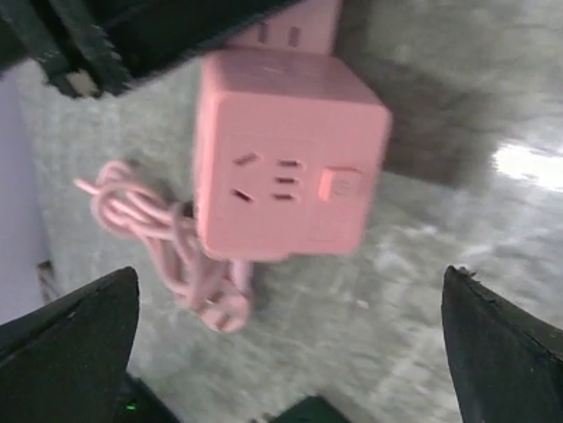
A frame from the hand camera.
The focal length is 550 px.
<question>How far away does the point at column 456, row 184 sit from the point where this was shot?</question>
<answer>about 8.7 inches</answer>
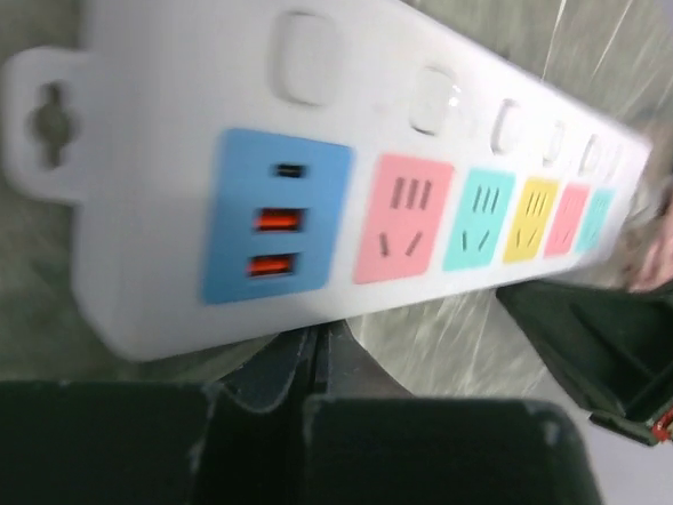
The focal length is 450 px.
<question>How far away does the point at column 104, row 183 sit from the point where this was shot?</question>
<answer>about 3.2 inches</answer>
